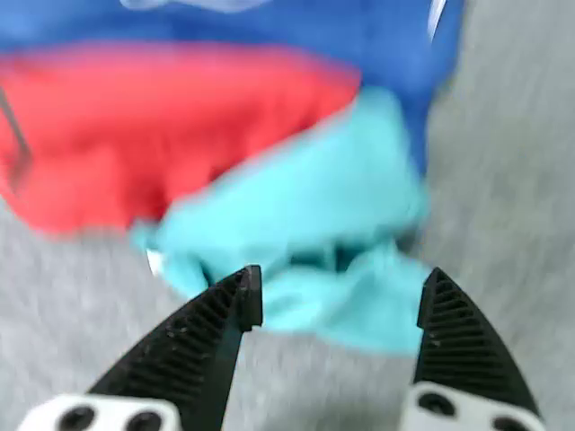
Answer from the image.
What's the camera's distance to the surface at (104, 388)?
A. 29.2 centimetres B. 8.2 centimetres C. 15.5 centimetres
B
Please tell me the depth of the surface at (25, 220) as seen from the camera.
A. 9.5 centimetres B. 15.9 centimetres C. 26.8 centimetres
C
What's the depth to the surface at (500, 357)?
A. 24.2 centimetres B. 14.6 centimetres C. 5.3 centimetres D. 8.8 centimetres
D
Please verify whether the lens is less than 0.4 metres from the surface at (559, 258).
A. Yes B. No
A
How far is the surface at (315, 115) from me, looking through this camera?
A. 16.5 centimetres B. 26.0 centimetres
B
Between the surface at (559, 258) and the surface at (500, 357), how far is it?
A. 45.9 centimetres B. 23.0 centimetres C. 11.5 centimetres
B
